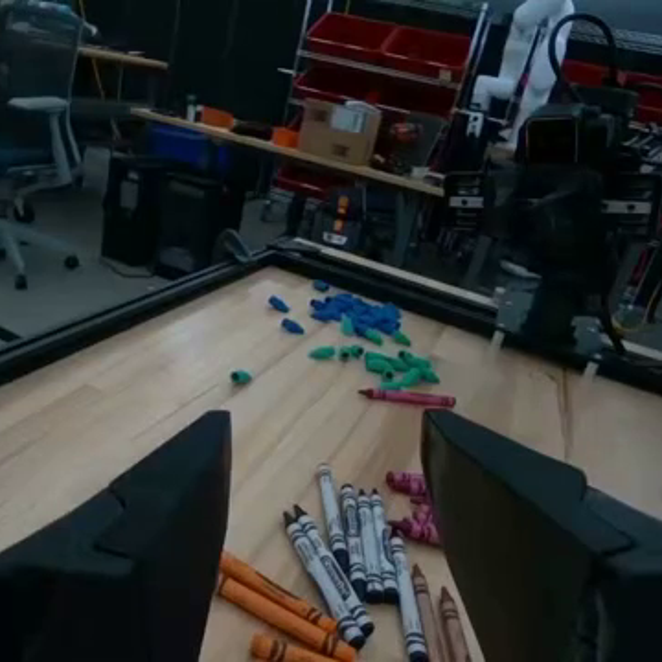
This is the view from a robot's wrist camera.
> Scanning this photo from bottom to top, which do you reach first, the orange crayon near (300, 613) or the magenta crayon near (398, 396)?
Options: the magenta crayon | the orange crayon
the orange crayon
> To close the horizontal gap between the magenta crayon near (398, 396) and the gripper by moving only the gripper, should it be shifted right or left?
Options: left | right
right
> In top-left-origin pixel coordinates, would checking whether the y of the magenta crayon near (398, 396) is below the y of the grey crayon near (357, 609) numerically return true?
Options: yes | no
yes
